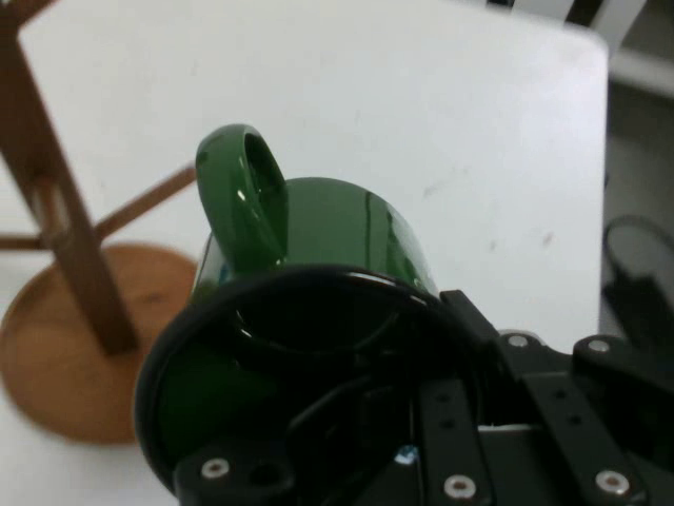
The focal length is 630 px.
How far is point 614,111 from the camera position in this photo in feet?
5.720

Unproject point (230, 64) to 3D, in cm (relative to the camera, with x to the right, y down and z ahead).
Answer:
(-10.2, -17.7, 60.5)

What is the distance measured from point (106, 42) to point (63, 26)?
1.76 inches

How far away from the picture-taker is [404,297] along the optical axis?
142 millimetres

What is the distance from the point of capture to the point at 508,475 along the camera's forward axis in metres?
0.104

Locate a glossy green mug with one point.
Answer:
(349,226)

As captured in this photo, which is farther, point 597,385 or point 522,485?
point 597,385

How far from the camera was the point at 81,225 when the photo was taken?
31.1 cm

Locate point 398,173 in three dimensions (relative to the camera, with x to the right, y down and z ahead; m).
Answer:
(0.053, -0.069, 0.558)

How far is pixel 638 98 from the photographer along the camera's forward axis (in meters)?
1.786

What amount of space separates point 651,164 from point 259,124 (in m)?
1.396

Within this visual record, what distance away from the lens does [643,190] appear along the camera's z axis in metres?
1.599

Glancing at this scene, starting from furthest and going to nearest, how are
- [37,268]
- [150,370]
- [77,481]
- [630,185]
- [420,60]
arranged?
[630,185]
[420,60]
[37,268]
[77,481]
[150,370]

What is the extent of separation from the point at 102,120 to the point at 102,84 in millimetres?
44

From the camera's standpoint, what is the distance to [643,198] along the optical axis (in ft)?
5.195

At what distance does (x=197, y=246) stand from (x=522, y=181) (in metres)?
0.290

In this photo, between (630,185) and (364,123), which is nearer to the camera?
(364,123)

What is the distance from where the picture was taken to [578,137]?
611 mm
